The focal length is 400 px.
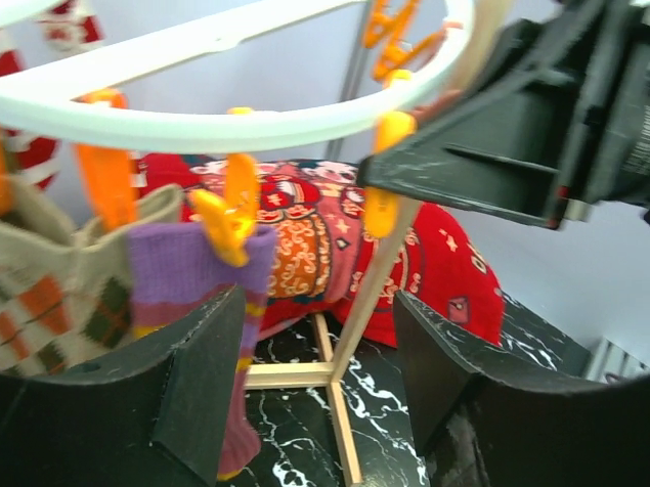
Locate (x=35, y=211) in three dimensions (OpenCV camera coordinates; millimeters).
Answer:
(-116, -13, 158)

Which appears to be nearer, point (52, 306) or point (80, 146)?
point (80, 146)

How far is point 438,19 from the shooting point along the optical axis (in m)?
0.78

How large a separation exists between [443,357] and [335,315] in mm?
526

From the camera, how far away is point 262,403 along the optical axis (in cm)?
49.9

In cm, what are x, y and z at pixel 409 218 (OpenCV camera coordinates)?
(7.7, -2.3, 36.3)

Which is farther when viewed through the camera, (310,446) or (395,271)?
(395,271)

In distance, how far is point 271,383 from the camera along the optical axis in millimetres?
508

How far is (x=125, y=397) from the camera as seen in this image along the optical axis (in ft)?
0.20

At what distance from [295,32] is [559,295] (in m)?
0.73

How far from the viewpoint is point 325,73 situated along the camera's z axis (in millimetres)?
888

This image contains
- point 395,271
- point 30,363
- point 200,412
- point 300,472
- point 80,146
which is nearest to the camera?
point 200,412

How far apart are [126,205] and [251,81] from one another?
2.202ft

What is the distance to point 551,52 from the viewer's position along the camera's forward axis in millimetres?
165

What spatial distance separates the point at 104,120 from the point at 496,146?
0.16 meters

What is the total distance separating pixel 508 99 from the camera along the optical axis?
6.78 inches

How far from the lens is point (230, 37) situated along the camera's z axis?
0.18 metres

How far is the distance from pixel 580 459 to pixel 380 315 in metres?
0.57

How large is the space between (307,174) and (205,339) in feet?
1.79

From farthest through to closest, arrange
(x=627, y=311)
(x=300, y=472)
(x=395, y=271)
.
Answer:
(x=627, y=311)
(x=395, y=271)
(x=300, y=472)

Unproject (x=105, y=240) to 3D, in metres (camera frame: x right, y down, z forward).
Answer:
(-0.089, -0.001, 0.161)

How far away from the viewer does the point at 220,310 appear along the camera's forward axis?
115 mm

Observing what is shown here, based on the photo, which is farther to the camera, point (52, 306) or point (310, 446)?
point (310, 446)
